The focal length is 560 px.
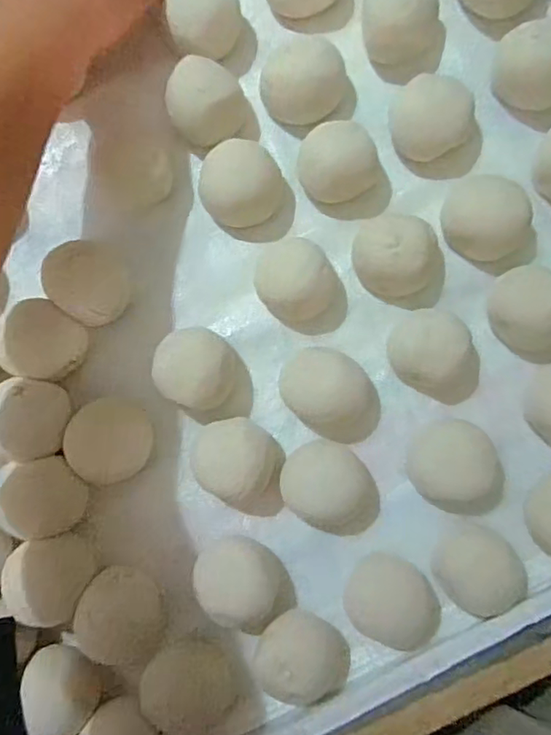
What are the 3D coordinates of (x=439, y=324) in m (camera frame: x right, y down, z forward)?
(0.105, -0.028, 0.356)

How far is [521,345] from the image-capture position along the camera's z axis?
0.389 meters

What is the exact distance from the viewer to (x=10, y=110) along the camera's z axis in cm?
26.9

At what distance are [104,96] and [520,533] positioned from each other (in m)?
0.419

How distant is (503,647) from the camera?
336mm

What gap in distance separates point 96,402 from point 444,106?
30.3cm

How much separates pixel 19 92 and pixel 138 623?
0.321 metres

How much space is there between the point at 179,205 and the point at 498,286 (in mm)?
230

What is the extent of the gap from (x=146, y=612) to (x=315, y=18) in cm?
42.9

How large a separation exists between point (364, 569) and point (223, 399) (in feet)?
0.478

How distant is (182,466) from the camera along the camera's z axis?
0.386 meters

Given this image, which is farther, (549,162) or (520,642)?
(549,162)

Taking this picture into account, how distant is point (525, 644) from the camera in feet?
1.093

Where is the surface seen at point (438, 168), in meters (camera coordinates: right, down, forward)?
(0.116, -0.141, 0.396)

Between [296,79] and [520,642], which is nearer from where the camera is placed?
[520,642]

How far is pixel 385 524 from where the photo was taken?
38.6 cm

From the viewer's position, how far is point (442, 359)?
1.178 feet

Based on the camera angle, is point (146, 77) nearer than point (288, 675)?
No

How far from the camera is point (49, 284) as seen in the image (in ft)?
1.200

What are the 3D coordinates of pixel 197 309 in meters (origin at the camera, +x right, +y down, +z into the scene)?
(-0.056, -0.041, 0.396)

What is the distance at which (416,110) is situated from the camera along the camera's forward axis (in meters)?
0.370
